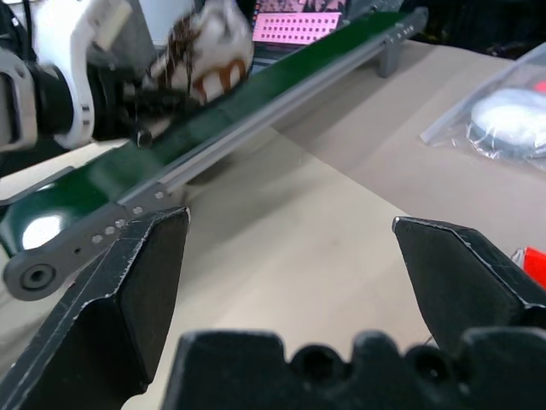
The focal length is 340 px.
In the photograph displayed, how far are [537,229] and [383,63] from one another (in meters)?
0.348

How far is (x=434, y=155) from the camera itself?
1.199ft

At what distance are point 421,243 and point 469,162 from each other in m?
0.312

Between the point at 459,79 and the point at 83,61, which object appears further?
the point at 459,79

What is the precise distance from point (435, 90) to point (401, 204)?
25.3cm

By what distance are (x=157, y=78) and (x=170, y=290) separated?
0.229 m

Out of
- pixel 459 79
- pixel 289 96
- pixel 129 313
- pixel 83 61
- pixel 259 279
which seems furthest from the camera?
pixel 459 79

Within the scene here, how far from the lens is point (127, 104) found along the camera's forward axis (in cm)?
25.4

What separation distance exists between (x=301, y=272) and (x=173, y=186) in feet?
0.443

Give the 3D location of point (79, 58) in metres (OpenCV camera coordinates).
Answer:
(-0.122, -0.094, 0.217)

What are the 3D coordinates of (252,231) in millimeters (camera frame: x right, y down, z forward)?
(-14, 27, 318)

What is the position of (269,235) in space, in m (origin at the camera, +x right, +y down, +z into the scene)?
(0.001, 0.030, 0.312)

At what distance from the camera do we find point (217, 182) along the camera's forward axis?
0.382 meters

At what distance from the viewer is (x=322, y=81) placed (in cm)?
42.1

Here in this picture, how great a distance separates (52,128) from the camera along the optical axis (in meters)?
0.226

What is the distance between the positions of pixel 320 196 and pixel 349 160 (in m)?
0.071

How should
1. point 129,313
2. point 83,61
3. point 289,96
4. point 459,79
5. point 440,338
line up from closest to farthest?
point 129,313 → point 440,338 → point 83,61 → point 289,96 → point 459,79

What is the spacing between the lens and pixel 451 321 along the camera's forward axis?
7.6cm

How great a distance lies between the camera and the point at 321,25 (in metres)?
0.796

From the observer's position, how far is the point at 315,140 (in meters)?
0.424

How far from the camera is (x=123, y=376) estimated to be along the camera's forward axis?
65mm

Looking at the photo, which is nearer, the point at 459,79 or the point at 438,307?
the point at 438,307

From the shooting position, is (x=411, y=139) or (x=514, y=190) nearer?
(x=514, y=190)
